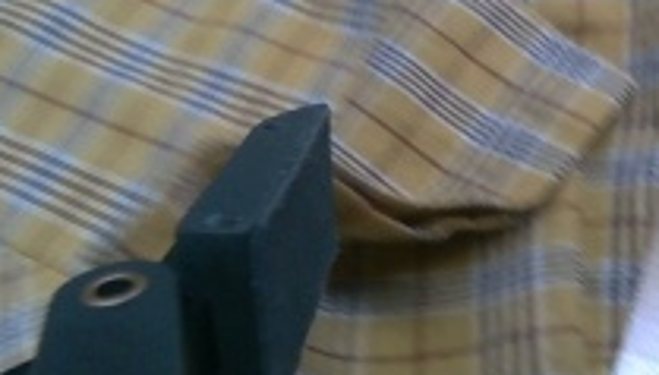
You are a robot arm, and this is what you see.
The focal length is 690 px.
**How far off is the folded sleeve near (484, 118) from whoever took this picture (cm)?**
19.2 cm

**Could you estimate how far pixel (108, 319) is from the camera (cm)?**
6.9 cm

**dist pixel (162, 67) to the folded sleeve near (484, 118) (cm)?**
10.4 cm

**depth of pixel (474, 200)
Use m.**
0.177 m

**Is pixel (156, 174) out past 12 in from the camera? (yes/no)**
no

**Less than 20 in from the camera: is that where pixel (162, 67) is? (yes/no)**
yes

